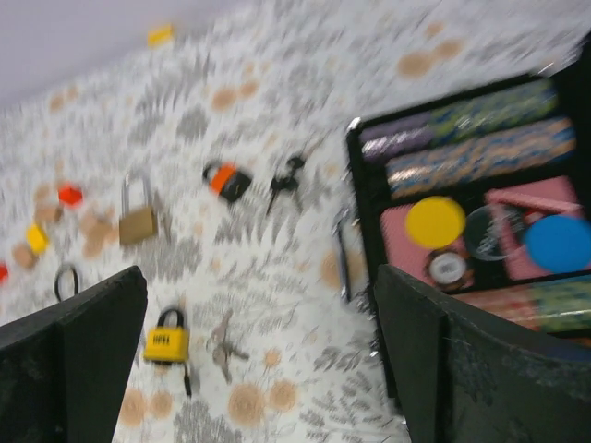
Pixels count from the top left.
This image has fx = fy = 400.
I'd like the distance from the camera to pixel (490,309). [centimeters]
33.1 centimeters.

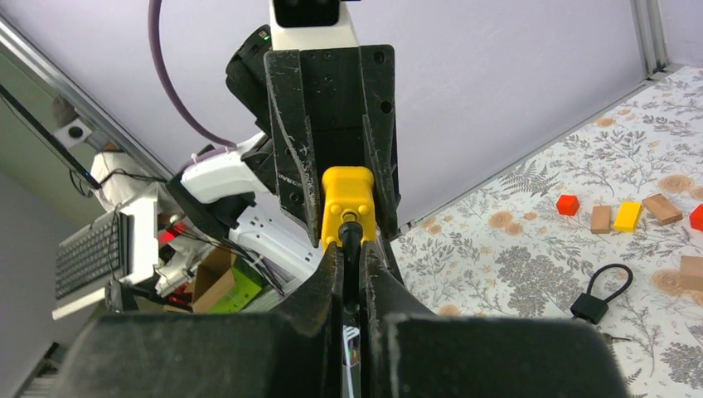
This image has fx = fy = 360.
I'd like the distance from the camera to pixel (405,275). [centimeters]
73.5 centimeters.

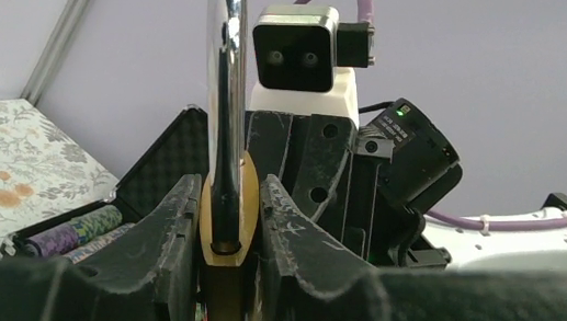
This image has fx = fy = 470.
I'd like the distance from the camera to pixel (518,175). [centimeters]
75.1 centimeters.

